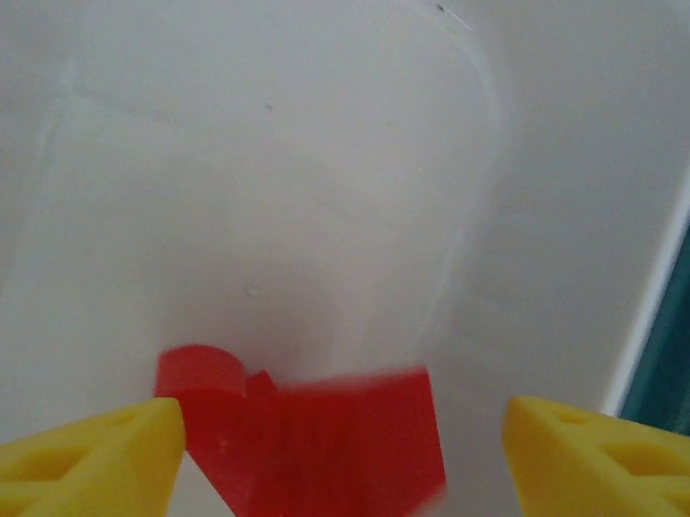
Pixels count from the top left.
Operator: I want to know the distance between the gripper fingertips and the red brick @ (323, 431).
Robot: 8 mm
